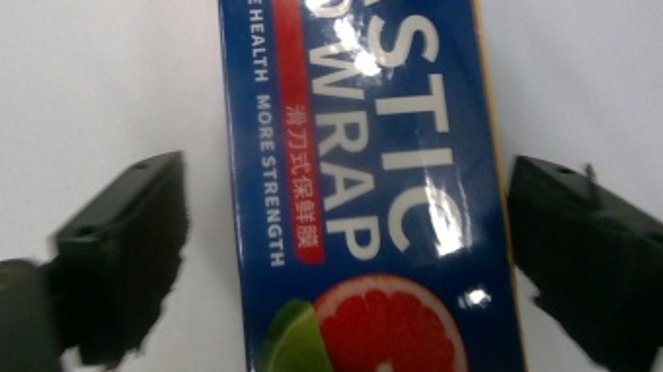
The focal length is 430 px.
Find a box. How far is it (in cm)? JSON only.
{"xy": [367, 168], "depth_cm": 8.5}
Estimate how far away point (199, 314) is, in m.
0.13
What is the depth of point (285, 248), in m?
0.08
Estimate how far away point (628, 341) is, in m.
0.06
